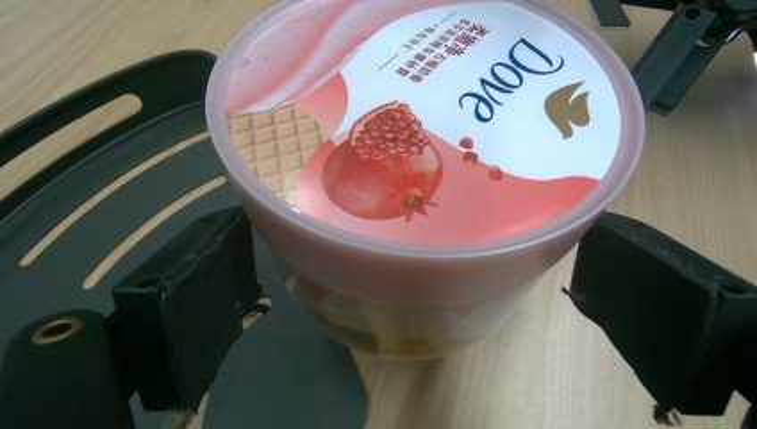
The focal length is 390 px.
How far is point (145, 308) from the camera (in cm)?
6.0
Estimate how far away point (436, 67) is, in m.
0.08
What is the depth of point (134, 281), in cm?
6.3
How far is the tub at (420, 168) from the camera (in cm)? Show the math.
True size: about 6.9 cm
Opposite edges: (231, 178), (627, 178)
Size in the image = 627 - 231 = 396 px
Depth = focal length * true size / size in the image = 390 * 6.9 / 396 = 6.8 cm
